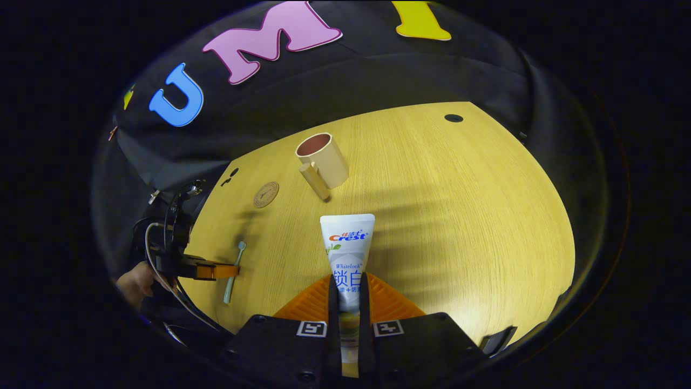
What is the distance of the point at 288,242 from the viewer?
312mm

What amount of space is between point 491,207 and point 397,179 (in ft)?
0.605

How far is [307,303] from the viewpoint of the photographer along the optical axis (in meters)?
0.090

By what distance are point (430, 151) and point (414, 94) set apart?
0.918ft

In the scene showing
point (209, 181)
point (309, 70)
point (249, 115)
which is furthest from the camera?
point (209, 181)

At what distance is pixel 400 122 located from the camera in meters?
0.434

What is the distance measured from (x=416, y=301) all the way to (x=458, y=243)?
0.108m

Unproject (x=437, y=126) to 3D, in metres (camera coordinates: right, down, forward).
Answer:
(0.237, -0.215, 0.373)

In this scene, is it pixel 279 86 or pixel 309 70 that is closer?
pixel 309 70

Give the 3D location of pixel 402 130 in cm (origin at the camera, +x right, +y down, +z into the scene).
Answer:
(14.7, -20.5, 40.7)

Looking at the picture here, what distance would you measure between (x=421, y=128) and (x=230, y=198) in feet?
2.166

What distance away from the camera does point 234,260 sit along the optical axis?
1.091 feet

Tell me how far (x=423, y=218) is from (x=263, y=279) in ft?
1.038

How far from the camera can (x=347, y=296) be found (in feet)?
0.362

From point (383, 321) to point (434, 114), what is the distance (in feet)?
1.811

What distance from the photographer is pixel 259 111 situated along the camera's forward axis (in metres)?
0.475

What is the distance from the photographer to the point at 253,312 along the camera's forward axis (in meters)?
0.231

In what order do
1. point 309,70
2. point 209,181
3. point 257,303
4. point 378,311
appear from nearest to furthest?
point 378,311 < point 257,303 < point 309,70 < point 209,181

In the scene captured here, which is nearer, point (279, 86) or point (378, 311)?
point (378, 311)

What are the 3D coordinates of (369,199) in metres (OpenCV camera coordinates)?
(0.041, 0.000, 0.309)

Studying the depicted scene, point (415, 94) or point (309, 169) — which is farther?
point (415, 94)

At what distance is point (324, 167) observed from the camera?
0.320 meters

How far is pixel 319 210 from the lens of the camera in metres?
0.334
